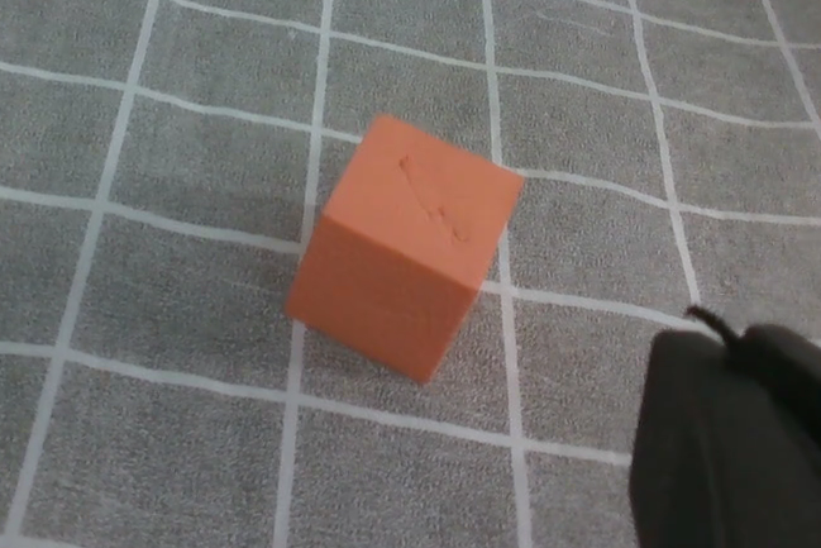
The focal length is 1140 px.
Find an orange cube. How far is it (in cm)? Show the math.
Pixel: (405, 246)
Opposite edges: (351, 348), (453, 146)
Span in pixels = sqrt((453 - 351)^2 + (348 - 146)^2) = 226 px
Physical span: about 4.8 cm
Distance from the camera = focal length * physical span / span in pixels = 1140 * 4.8 / 226 = 24.2 cm
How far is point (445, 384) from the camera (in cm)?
24.5
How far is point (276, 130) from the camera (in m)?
0.286
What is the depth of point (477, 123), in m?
0.304
